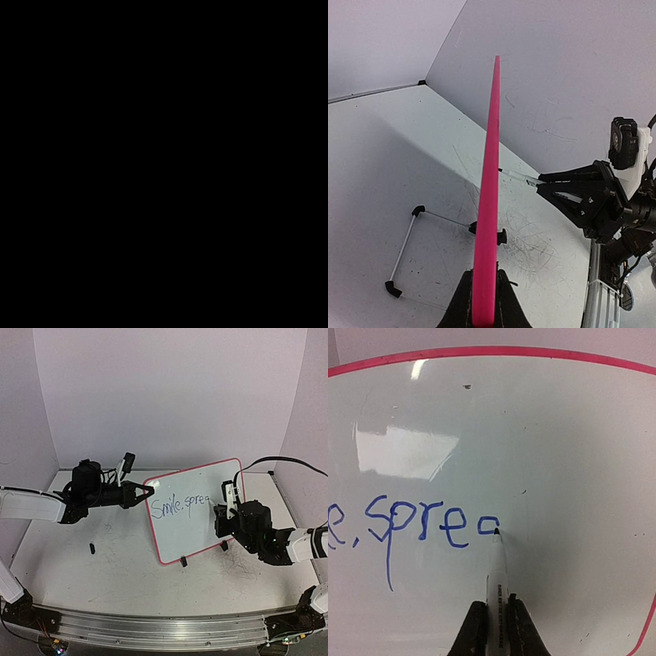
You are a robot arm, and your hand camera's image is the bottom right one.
Between the point at (584, 506) and the point at (422, 464), how far is it, in centimeters? Leave out the unit.

10.1

i need the depth for the point at (632, 381)
Measure in centimeters. Leave out the unit.

12.6

If I'm looking through this camera, how far away is the point at (422, 464), in centimeters? Leave out the unit.

12.9

Need depth of the point at (584, 506) from the camera. Measure in centimeters. Leave out the unit.

14.0

Please report the distance between the lens and the point at (646, 472). Measure in centimeters. Leave out the unit.

13.9

quick q: the point at (433, 516) under 7 cm from the cam? Answer yes or no.

no

I want to know how far the point at (646, 472) is from the point at (342, 449). Measure in centimeters. Leave out the unit.

20.0

